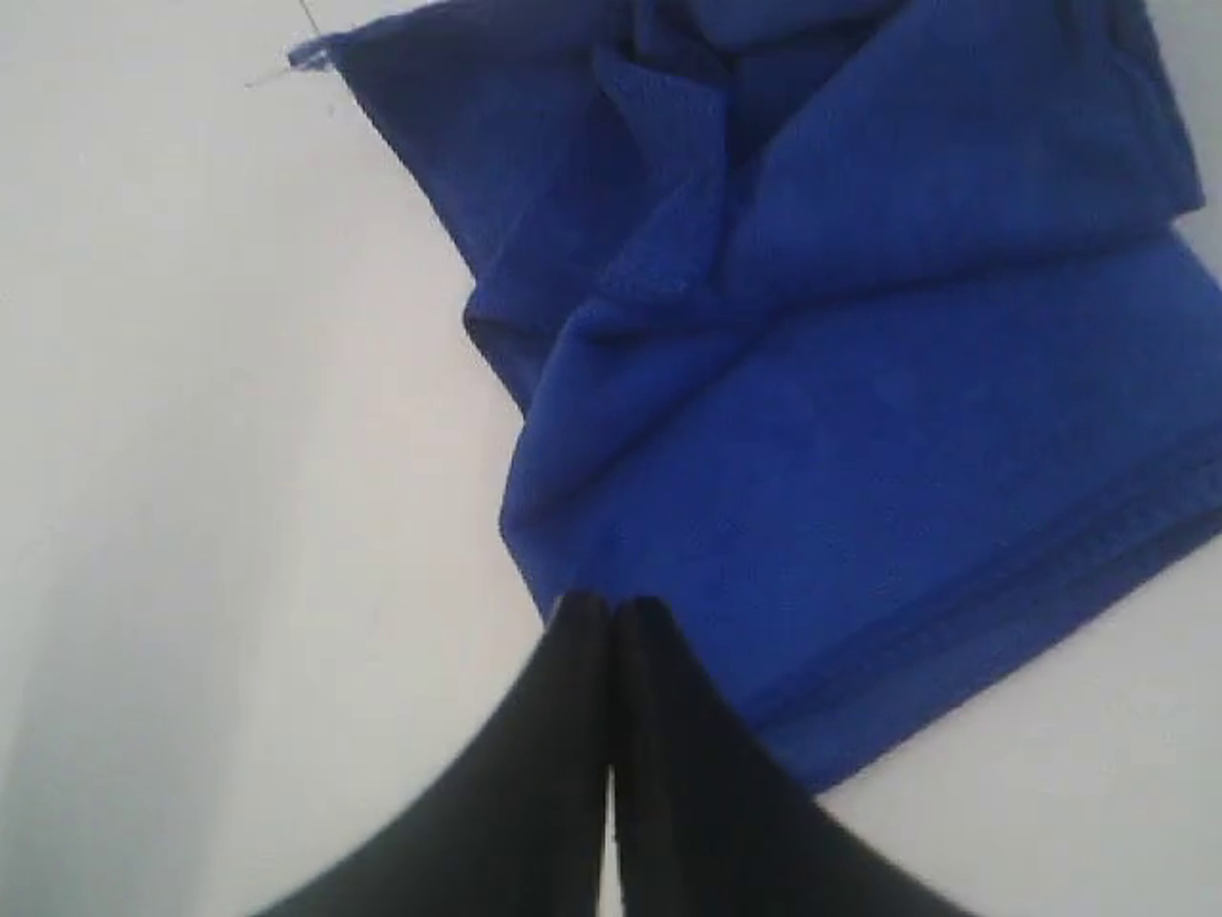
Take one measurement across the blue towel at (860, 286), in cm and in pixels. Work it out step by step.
Real size ≈ 15.9 cm
Edge pixels: (522, 435), (1189, 143)
Apparent size = sqrt((1189 - 522)^2 + (435 - 143)^2) = 728 px
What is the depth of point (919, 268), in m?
0.22
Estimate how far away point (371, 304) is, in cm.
33.7
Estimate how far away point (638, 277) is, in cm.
22.5
